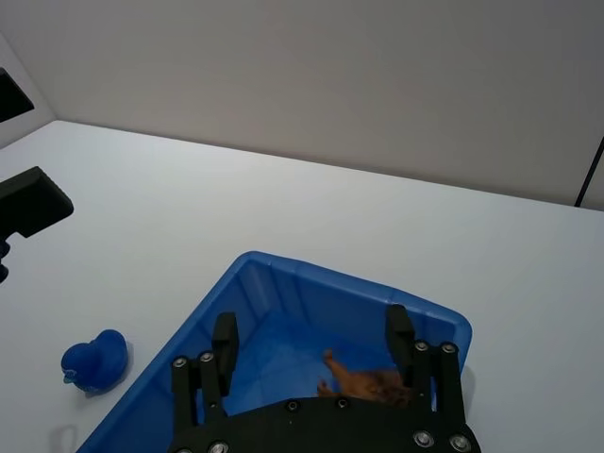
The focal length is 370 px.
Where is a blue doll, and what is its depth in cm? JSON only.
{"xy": [94, 361], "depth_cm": 30.5}
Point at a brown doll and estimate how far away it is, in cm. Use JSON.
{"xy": [368, 381], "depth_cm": 25.1}
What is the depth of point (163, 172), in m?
0.570
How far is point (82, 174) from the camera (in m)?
0.609
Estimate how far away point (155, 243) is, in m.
0.453
